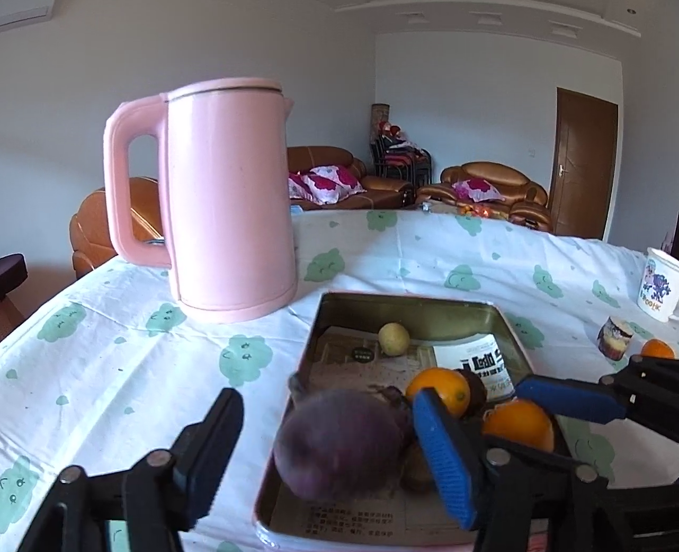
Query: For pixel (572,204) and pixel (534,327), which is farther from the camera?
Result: Pixel (572,204).
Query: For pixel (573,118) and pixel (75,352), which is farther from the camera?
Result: Pixel (573,118).
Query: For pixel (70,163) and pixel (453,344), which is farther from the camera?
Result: Pixel (70,163).
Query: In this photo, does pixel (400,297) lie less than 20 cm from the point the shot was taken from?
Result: no
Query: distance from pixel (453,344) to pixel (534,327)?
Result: My estimate is 11.4 cm.
